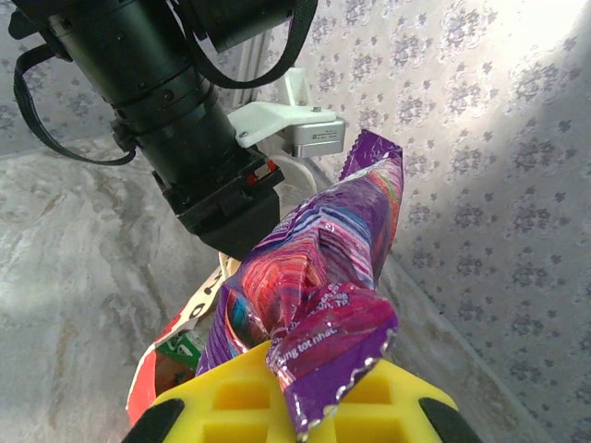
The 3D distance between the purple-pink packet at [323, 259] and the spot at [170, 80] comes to 14.7 cm.
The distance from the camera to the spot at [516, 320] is 54.4 cm.
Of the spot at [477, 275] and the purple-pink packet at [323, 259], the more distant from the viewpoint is the spot at [477, 275].
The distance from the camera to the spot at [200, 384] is 6.9 cm.
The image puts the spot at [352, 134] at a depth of 66.9 cm.
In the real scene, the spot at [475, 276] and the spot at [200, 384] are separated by 59.2 cm, point to point.
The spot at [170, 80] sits 18.5 cm from the camera.
